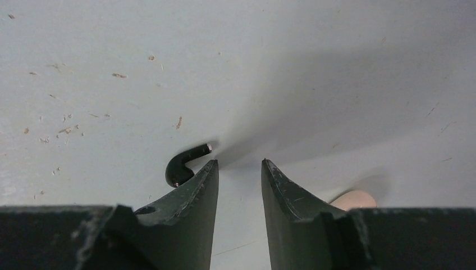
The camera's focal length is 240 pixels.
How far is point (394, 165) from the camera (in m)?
0.198
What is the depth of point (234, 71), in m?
0.127
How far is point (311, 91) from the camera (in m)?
0.145
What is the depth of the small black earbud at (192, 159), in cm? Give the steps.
Actual span ~ 3.4 cm
Opposite edges: (165, 179), (211, 146)
Span in pixels = sqrt((211 - 165)**2 + (179 - 146)**2) = 57 px
Distance from the camera = focal length * actual span / span in pixels = 240 * 3.4 / 57 = 14.3 cm
